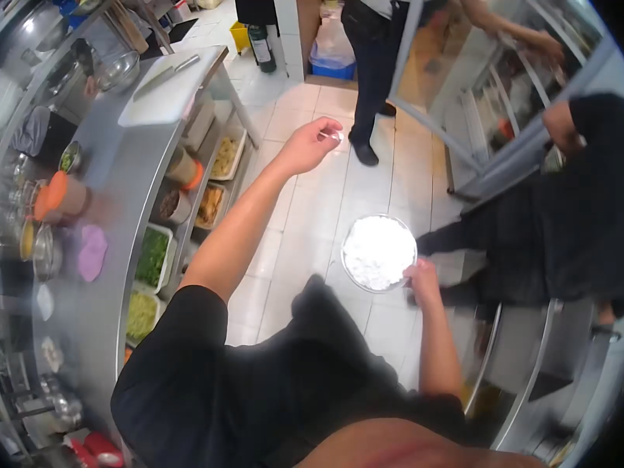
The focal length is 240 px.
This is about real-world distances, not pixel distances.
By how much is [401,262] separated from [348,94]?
1.565 meters

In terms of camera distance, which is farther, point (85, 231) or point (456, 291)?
point (456, 291)

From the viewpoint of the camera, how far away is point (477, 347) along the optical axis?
1045 millimetres

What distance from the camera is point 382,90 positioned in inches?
39.89

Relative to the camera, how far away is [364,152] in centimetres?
143.2

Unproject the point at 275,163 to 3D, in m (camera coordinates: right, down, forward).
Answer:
(-0.057, -0.111, 0.363)

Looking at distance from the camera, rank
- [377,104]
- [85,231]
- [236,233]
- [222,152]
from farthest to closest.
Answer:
[222,152], [377,104], [85,231], [236,233]

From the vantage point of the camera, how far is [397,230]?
50.3 centimetres

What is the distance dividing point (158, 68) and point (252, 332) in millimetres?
1405

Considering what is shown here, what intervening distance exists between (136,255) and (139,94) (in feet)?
2.033

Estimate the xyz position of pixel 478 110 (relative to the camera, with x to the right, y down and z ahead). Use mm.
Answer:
(1008, -712, 1028)

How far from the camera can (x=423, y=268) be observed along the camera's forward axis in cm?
46.1

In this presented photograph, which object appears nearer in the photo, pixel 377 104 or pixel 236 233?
pixel 236 233

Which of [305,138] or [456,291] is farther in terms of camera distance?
[456,291]

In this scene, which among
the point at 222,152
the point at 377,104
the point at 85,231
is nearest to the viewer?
the point at 85,231

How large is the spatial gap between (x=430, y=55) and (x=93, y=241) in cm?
267.3

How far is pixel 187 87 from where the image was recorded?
0.625 m

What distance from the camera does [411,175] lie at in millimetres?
1490

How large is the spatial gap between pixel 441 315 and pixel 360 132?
4.062ft

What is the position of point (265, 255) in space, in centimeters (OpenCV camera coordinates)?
(-27.0, 12.4, 138.7)

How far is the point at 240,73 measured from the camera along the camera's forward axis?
1.666 metres

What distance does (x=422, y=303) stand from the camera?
0.439 meters

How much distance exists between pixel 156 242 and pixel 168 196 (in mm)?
207
